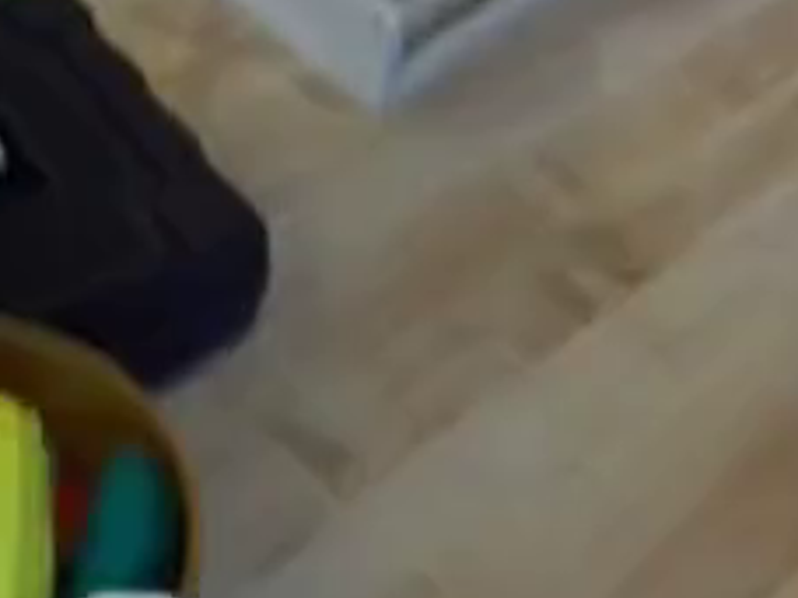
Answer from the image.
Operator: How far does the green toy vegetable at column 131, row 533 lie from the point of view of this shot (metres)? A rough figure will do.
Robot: roughly 0.36 m
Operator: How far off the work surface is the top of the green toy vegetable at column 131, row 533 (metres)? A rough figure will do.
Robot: roughly 0.09 m
